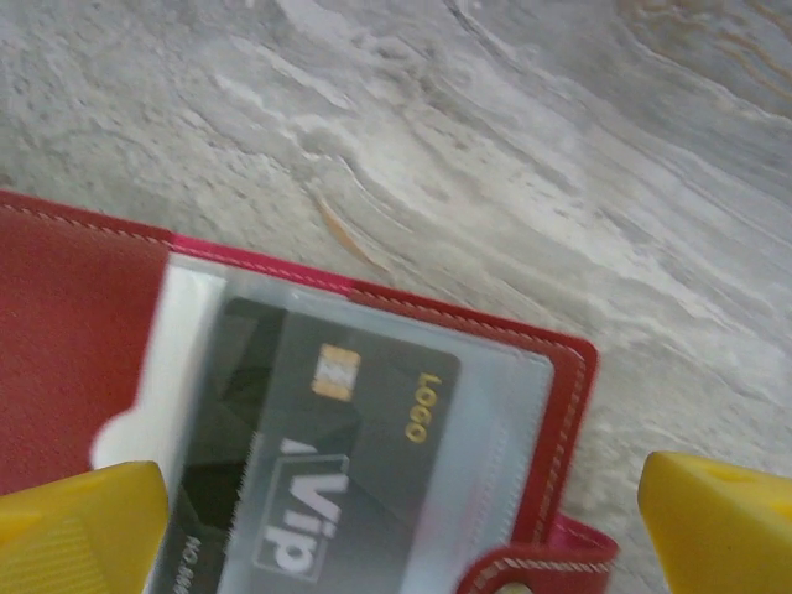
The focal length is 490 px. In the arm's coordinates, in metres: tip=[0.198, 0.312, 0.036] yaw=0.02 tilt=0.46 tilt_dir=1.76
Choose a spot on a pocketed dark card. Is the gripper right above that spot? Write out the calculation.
Pocketed dark card: pixel (334, 446)
Going straight down, the gripper lands at: (407, 458)
Offset right in the picture ≈ -0.016 m
Offset up in the picture ≈ 0.002 m
Picture right, in the arm's axes = (cos(yaw), sin(yaw)) = (cos(0.02), sin(0.02)) = (1.000, 0.020)
Picture up, in the arm's axes = (-sin(yaw), cos(yaw)) = (-0.020, 1.000)
Move = offset right · picture right + offset up · picture up = -0.016 · (1.000, 0.020) + 0.002 · (-0.020, 1.000) = (-0.016, 0.002) m
New position = tip + move = (0.198, 0.312) + (-0.016, 0.002) = (0.182, 0.314) m
Distance to move = √((-0.016)² + 0.002²) = 0.016 m
Lined up (within 0.02 m)? 0.016 < 0.02, so yes
